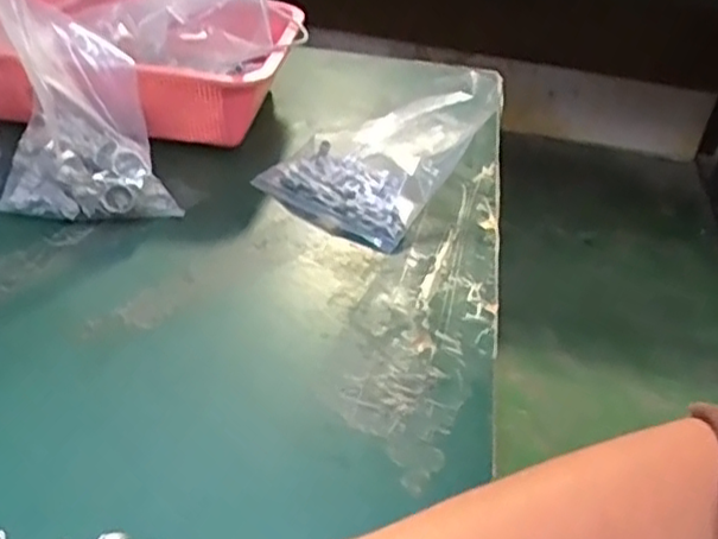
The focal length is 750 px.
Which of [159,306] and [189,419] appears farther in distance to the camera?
[159,306]

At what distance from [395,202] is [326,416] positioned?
0.742ft

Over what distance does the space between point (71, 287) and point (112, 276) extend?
2.7 centimetres

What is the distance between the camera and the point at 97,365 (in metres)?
0.444

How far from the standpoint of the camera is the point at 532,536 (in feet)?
0.884

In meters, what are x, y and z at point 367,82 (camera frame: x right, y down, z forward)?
(0.009, -0.201, 0.809)

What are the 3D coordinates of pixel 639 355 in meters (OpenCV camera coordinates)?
(0.645, 0.198, 1.736)

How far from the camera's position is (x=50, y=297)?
0.488 m

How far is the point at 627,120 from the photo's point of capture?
2256 millimetres

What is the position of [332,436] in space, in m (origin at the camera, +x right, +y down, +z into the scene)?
(-0.014, 0.092, 0.416)

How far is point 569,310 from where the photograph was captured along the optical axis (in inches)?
68.16

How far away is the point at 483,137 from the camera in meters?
0.694

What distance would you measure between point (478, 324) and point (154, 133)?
32.9 centimetres

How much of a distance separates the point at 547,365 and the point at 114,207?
1.165m

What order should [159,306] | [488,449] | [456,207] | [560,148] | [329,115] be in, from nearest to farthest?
[488,449] → [159,306] → [456,207] → [329,115] → [560,148]

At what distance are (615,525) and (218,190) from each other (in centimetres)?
42.7

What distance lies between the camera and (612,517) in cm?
27.4

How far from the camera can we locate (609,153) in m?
2.326

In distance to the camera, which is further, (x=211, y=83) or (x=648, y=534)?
(x=211, y=83)

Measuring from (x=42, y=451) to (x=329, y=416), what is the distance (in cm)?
15.3

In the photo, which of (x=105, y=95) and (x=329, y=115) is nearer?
(x=105, y=95)

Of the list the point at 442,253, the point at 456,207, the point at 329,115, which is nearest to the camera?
the point at 442,253

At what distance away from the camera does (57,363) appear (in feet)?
1.447
